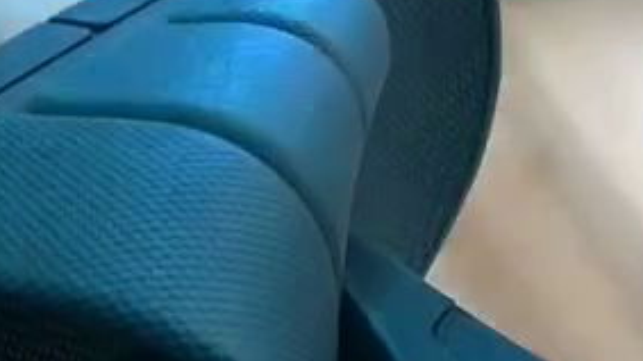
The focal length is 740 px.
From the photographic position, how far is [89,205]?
63mm

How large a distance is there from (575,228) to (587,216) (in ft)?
0.03

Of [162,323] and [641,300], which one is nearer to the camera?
[162,323]

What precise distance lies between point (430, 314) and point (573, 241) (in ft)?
1.22

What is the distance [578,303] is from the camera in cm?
41.1

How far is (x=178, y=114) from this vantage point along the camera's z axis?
7.4cm

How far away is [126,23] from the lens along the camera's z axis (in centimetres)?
9.0

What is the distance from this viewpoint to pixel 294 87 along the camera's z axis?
0.08 meters

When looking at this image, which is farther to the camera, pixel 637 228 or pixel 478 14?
pixel 637 228

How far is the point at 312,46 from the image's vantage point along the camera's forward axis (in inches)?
3.57

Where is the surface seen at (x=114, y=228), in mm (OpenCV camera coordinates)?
(-18, 4, 62)

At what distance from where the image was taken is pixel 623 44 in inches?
19.13

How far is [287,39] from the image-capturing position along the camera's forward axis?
8.9 centimetres

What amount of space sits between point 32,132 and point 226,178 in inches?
0.77

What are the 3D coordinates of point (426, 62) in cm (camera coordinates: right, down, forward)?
(1.9, -2.2, 14.0)

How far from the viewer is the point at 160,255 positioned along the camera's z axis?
6.1 centimetres

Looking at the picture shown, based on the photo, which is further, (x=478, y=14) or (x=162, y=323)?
(x=478, y=14)

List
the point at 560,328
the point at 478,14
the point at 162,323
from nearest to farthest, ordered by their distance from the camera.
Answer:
the point at 162,323 < the point at 478,14 < the point at 560,328

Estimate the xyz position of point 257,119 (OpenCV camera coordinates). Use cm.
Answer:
(-0.7, -0.6, 7.6)

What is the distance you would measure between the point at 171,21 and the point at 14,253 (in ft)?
0.13

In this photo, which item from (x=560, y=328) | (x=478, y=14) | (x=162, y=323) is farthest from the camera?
(x=560, y=328)

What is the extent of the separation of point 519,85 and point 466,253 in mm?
117
